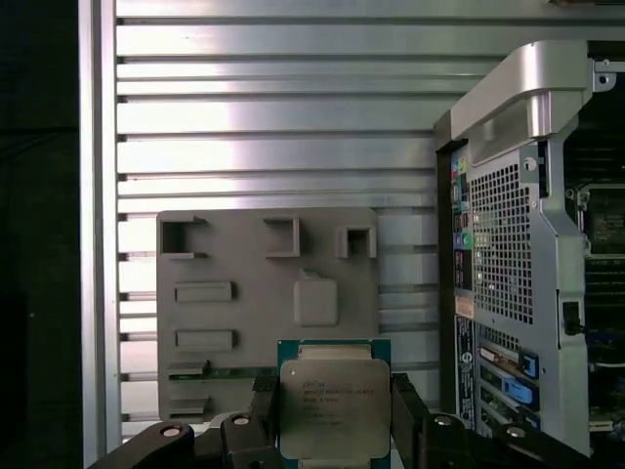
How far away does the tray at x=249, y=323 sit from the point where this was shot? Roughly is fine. about 15 inches
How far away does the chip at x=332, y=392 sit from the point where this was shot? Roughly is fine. about 6 inches
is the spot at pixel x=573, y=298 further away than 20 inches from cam no
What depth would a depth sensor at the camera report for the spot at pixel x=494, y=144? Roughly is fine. about 12 inches
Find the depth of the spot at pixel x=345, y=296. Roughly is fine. about 15 inches
